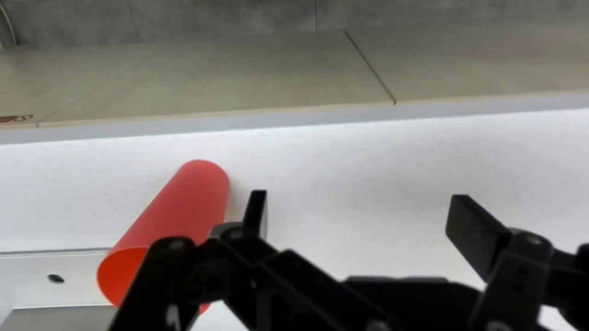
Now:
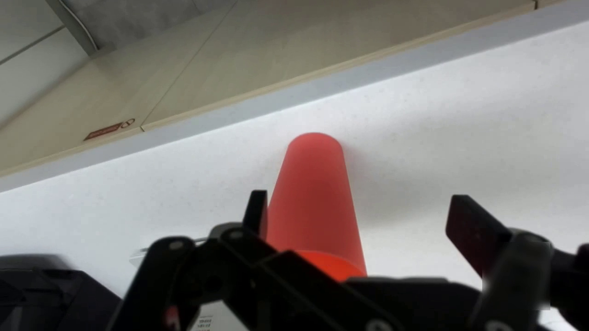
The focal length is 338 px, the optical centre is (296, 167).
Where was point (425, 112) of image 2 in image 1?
[300, 162]
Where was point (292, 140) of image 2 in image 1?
[184, 163]
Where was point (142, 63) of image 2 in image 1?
[62, 68]
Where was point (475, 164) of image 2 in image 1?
[336, 215]
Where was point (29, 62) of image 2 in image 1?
out of view
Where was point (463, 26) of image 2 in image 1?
[343, 105]
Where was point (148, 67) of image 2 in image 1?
[67, 73]
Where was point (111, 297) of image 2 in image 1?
out of view
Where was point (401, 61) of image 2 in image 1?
[287, 117]
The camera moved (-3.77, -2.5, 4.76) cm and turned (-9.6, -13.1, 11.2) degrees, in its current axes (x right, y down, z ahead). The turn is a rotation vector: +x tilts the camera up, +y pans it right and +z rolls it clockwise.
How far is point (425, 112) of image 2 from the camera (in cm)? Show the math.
Match in image 1: (300, 162)
Lens distortion: small
Corrected for the turn = (300, 162) rotated by (9.6, 13.1, -11.2) degrees = (372, 95)
Parallax in x = 372 - 425 = -53 px
Pixels from centre = 372 - 296 = 76 px
Depth = (focal length * move right - pixels from centre * move ahead) / parallax = (338 * (-3.77) - 76 * 4.76) / (-53) = (-1274.26 - 361.76) / (-53) = -1636.02 / (-53) = 30.9 cm
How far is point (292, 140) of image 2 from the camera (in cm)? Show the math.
Match in image 1: (184, 163)
Lens distortion: small
Corrected for the turn = (184, 163) rotated by (9.6, 13.1, -11.2) degrees = (260, 121)
Parallax in x = 260 - 292 = -32 px
Pixels from centre = 260 - 296 = -36 px
Depth = (focal length * move right - pixels from centre * move ahead) / parallax = (338 * (-3.77) - (-36) * 4.76) / (-32) = (-1274.26 - (-171.36)) / (-32) = -1102.9 / (-32) = 34.5 cm
